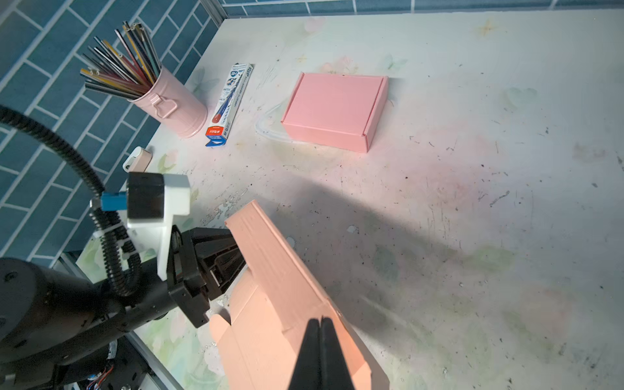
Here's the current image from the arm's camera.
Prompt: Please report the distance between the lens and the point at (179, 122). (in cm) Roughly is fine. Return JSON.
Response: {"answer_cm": 48}

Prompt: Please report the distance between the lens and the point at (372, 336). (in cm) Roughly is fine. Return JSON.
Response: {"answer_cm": 27}

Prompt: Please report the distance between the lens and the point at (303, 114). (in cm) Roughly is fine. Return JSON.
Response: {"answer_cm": 37}

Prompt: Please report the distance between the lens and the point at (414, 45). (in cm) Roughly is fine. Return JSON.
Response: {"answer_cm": 39}

